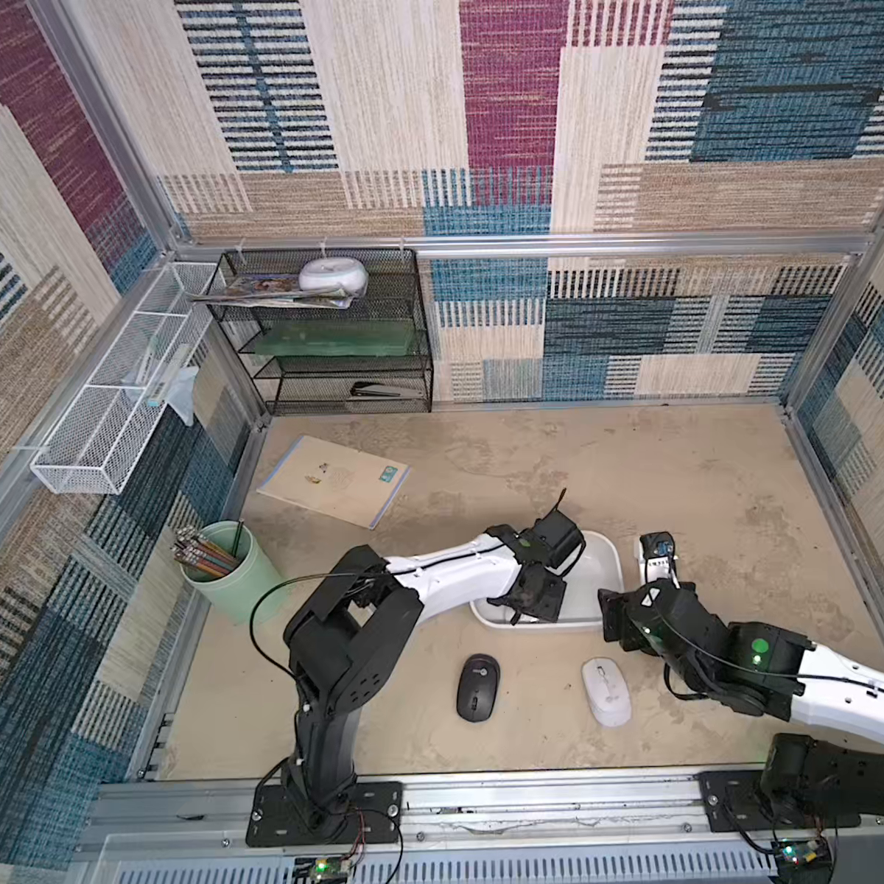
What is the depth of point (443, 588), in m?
0.549
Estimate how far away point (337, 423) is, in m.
1.205
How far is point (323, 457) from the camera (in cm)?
114.4
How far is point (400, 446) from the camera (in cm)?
116.8
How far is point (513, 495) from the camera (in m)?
1.084
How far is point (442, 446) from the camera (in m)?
1.168
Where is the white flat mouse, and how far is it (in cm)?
(606, 690), 82.2 cm
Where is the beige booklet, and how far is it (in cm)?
(336, 480), 110.2 cm
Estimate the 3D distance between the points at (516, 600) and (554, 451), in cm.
43.1
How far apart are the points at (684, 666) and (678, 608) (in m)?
0.074
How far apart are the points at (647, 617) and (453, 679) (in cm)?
39.8
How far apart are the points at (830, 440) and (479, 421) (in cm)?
72.5
